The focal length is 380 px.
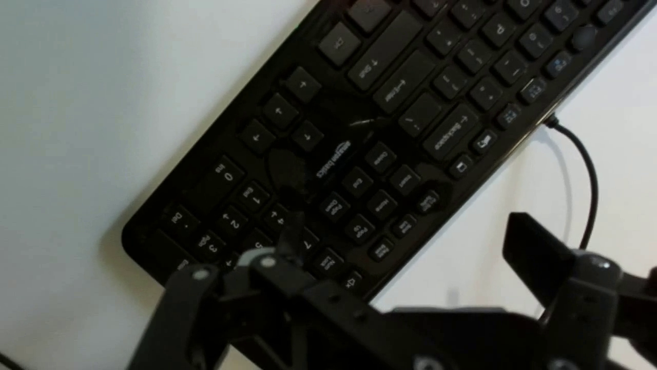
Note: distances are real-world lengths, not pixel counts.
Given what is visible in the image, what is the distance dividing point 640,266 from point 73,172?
0.368m

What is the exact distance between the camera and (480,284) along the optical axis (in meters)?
0.251

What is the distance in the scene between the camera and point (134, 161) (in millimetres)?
224

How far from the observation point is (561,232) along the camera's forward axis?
0.814 ft

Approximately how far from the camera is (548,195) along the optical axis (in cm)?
24.4

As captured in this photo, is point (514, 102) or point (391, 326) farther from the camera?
point (514, 102)

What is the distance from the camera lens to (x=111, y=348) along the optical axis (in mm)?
242

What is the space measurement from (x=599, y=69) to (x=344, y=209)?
180mm

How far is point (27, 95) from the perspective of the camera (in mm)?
215

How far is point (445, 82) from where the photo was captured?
8.13 inches

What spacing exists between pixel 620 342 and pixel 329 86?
0.886 feet

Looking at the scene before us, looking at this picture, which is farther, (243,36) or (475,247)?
(475,247)

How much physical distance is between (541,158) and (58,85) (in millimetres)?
293

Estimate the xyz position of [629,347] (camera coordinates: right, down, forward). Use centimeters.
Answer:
(21.2, 11.4, 26.8)

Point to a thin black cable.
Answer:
[590, 169]

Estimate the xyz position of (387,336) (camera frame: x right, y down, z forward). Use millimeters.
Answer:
(11, 30, 75)

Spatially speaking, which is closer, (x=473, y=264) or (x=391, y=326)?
(x=391, y=326)

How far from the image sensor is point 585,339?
7.5 centimetres
